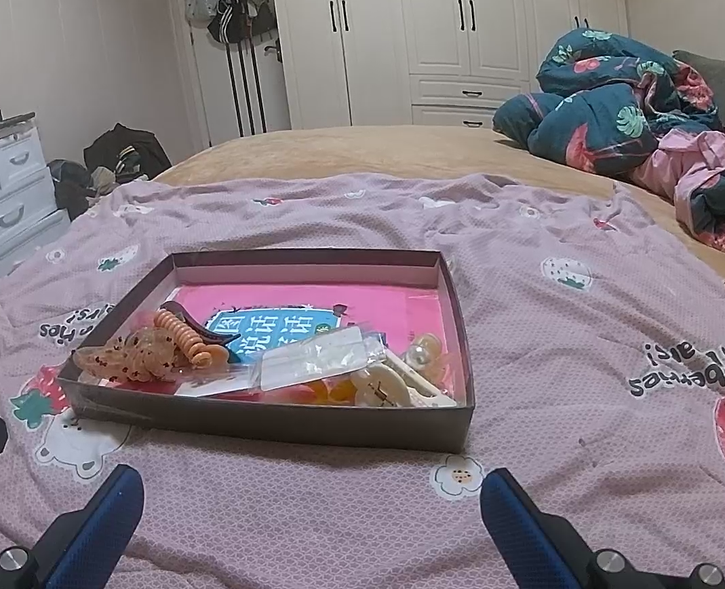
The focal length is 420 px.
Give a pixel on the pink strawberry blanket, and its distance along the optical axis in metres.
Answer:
(588,454), 0.226 metres

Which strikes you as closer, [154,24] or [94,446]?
[94,446]

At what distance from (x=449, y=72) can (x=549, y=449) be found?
270.7cm

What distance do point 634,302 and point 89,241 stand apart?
78.5 centimetres

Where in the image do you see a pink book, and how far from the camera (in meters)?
[384, 311], 0.395 meters

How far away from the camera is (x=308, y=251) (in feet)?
1.449

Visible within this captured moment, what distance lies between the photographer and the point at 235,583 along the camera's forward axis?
159 millimetres

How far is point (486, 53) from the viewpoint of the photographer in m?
2.310

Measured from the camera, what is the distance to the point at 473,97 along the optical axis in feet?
8.097

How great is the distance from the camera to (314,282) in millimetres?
448

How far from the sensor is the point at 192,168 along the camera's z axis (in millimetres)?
1145

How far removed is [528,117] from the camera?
124.6 centimetres

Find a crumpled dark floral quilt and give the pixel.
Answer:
[642,108]

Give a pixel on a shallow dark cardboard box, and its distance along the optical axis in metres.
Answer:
(276, 430), 0.248 metres

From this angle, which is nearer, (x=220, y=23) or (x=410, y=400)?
(x=410, y=400)

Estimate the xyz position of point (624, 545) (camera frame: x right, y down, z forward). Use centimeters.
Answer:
(15.7, 13.2, 17.0)

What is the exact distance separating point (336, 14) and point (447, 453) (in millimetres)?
2784

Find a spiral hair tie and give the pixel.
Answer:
[188,335]

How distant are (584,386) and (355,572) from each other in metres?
0.227

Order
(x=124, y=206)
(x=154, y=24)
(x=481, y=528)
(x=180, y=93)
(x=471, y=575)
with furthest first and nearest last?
(x=180, y=93)
(x=154, y=24)
(x=124, y=206)
(x=481, y=528)
(x=471, y=575)

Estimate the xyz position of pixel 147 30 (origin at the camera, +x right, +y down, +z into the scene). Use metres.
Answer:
(-1.506, -2.093, 2.380)

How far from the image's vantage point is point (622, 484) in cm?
20.4
